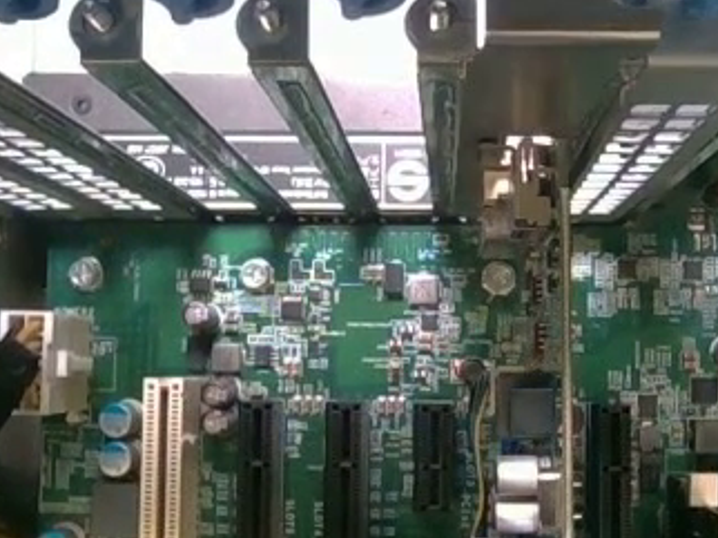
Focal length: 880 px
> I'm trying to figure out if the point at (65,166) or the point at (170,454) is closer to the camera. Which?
The point at (65,166).
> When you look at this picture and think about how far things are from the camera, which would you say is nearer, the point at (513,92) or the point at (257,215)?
The point at (513,92).
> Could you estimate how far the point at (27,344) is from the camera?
7.6 inches.
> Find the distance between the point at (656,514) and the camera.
7.9 inches.
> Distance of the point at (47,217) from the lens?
8.6 inches.
